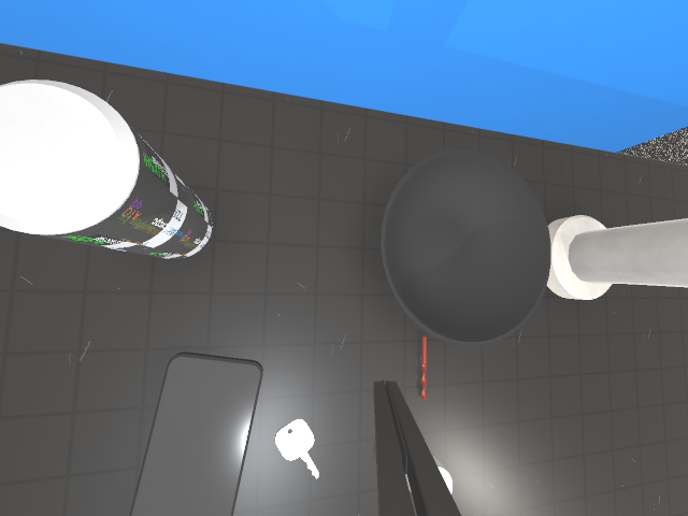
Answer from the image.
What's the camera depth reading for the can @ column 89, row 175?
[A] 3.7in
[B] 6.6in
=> A
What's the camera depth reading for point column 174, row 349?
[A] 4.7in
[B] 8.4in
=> B
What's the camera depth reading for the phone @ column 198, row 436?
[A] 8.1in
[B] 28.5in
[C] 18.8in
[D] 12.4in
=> A
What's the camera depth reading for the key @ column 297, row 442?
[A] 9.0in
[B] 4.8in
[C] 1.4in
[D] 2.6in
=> A
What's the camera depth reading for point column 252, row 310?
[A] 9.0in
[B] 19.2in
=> A
